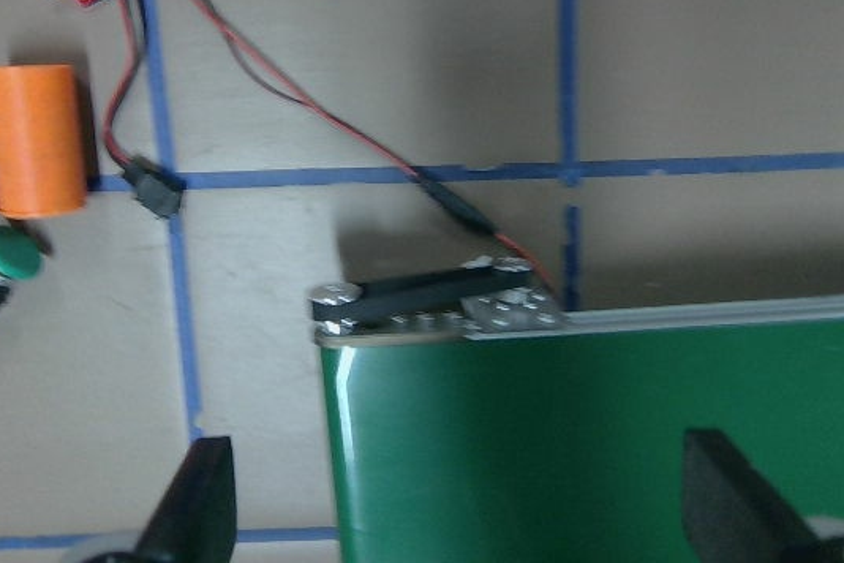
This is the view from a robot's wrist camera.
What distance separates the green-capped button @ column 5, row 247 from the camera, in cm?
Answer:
~42.3 cm
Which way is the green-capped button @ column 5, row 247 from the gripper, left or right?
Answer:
left
